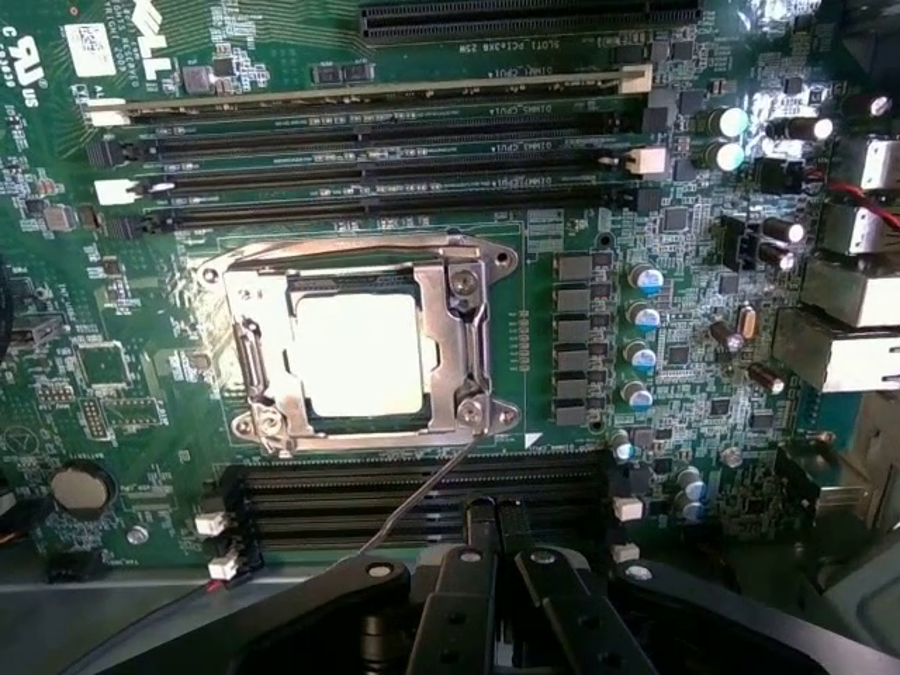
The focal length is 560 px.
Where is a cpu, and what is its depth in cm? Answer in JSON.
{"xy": [360, 352], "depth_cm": 17.9}
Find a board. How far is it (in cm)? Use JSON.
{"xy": [155, 423], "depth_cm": 19.9}
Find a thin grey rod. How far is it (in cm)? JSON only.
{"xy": [422, 491], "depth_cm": 20.1}
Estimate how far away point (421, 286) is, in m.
0.171
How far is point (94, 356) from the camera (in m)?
0.189
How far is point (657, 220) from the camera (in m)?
0.170
